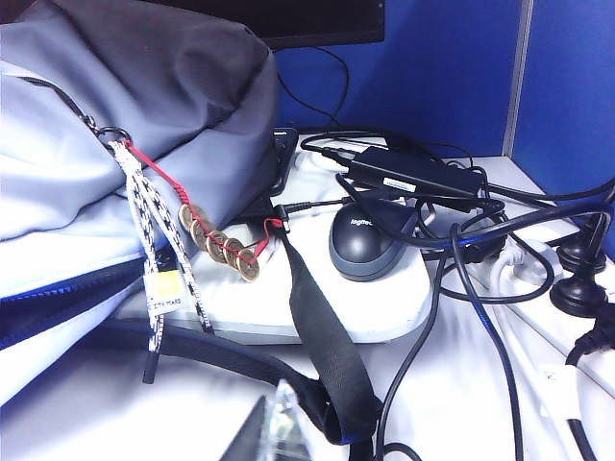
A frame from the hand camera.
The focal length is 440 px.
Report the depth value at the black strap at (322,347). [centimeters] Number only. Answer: 25.5
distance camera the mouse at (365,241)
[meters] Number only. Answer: 0.316
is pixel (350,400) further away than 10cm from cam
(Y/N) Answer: Y.
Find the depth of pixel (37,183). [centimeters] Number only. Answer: 27.4
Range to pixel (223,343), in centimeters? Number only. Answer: 27.6
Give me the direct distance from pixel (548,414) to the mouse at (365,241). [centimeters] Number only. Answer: 15.4
